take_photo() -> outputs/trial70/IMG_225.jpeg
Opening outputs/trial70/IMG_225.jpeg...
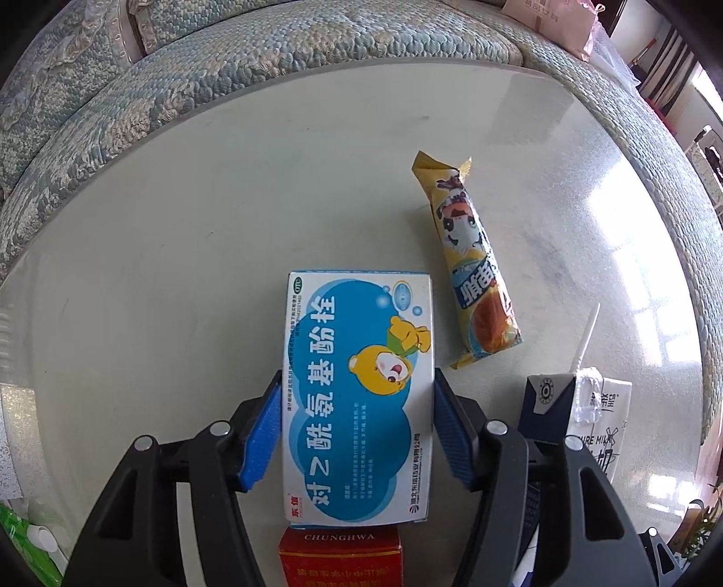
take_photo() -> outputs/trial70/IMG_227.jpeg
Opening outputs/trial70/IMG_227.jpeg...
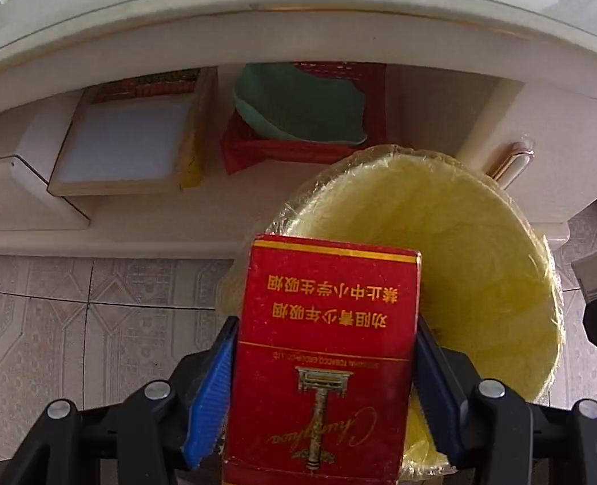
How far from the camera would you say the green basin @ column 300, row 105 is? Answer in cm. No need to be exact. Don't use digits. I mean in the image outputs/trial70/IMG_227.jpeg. Fifty centimetres
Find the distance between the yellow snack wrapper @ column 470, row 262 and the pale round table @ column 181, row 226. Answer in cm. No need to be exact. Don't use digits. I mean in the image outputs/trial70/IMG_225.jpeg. Seventeen centimetres
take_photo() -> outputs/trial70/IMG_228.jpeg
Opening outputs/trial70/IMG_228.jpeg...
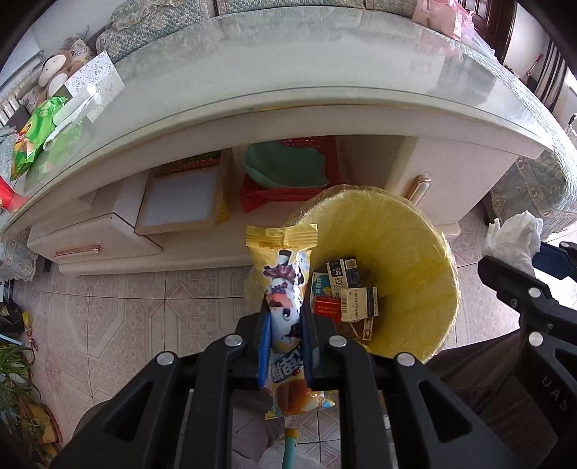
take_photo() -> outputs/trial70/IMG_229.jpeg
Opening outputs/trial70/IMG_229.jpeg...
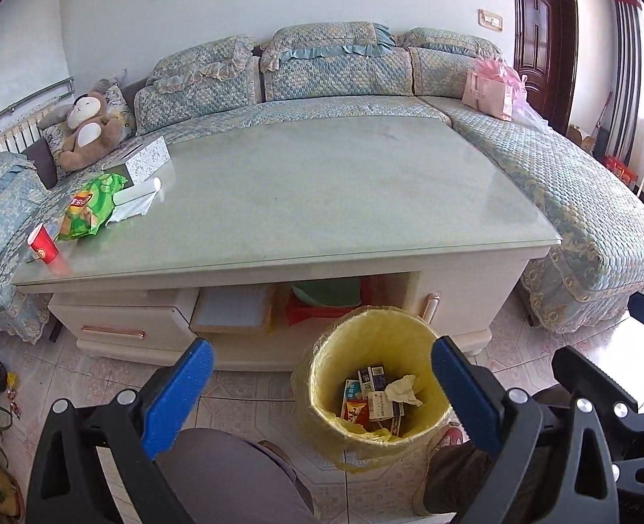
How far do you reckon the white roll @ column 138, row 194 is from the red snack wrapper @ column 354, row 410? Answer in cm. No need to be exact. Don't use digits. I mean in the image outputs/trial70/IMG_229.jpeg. Seventy-one centimetres
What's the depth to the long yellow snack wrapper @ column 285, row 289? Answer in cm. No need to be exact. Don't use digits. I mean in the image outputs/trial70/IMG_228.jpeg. Ten centimetres
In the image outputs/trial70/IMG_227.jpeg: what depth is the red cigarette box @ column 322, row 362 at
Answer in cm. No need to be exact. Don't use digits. Ten centimetres
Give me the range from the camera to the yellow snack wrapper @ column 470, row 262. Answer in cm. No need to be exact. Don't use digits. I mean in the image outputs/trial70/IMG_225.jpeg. Eleven centimetres
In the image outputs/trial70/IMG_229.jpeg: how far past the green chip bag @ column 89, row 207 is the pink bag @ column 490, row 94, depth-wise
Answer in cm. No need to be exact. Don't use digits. Sixty-one centimetres
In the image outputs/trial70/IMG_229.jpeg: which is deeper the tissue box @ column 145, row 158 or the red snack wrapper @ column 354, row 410 The tissue box
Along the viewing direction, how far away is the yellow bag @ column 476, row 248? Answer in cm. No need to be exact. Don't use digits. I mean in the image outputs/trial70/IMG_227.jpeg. Thirty-two centimetres
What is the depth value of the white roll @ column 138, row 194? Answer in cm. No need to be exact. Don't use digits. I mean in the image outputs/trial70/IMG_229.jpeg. Fifty-five centimetres
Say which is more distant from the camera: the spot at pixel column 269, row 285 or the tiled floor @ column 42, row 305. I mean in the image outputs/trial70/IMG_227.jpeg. The tiled floor @ column 42, row 305
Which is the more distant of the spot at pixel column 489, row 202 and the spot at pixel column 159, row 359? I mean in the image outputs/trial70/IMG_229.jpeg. The spot at pixel column 159, row 359
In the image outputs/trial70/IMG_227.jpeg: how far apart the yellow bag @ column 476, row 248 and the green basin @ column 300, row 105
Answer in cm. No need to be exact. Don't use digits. Thirty-three centimetres
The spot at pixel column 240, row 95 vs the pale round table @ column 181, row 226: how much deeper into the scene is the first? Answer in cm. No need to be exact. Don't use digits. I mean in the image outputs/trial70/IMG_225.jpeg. Four centimetres
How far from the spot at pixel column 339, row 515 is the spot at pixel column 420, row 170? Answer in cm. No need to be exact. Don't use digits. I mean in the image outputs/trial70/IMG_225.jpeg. Sixteen centimetres
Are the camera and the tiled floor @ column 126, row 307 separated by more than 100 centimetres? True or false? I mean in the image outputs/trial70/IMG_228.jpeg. False
